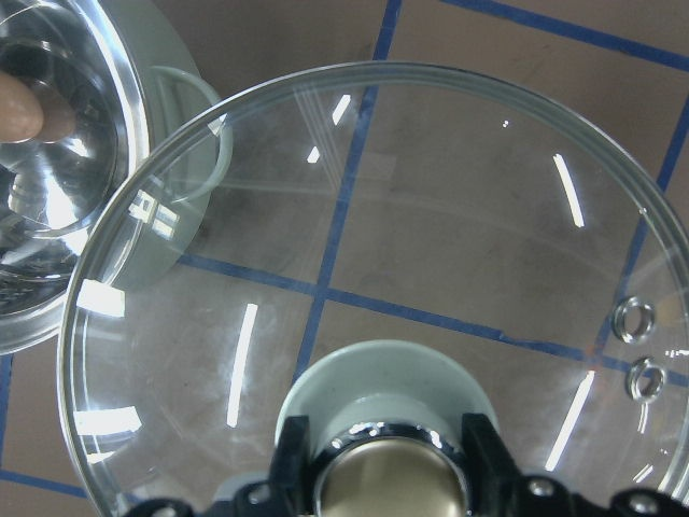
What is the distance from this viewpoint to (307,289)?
1.231 feet

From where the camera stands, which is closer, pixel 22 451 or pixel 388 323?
pixel 388 323

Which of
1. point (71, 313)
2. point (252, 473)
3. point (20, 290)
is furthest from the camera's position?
point (20, 290)

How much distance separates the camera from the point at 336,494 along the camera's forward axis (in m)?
0.12

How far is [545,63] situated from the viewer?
0.37 meters

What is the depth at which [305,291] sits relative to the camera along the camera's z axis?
0.38 meters

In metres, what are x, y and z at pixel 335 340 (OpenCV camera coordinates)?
(-0.012, 0.066, 0.385)

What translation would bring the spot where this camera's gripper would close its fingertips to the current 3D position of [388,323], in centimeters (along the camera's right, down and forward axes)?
(1.8, -0.7, 22.8)

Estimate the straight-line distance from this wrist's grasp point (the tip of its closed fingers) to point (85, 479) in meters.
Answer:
0.12

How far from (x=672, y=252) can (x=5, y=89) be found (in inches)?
13.99

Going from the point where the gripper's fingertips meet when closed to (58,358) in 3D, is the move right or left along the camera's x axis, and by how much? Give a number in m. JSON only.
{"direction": "left", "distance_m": 0.123}

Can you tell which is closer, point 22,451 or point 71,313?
point 71,313

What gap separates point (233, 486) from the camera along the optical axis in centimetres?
24.6

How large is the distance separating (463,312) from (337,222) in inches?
4.99

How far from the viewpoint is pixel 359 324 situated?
0.39m

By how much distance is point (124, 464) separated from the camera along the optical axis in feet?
0.67

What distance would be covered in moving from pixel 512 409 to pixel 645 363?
120mm

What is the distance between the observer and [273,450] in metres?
0.28

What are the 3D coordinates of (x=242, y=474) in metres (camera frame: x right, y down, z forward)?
(-0.056, 0.113, 0.256)

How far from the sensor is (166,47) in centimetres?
28.4

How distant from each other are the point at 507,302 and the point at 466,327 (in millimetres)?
57

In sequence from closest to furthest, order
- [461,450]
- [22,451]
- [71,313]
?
[461,450] → [71,313] → [22,451]

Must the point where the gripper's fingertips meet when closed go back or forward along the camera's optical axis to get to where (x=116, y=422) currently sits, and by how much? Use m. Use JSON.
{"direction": "forward", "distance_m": 0.046}

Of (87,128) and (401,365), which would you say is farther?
(87,128)

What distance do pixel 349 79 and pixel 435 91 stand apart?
0.04 meters

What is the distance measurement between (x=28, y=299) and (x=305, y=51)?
0.25 meters

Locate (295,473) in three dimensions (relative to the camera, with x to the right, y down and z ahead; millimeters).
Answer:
(-13, 53, 121)
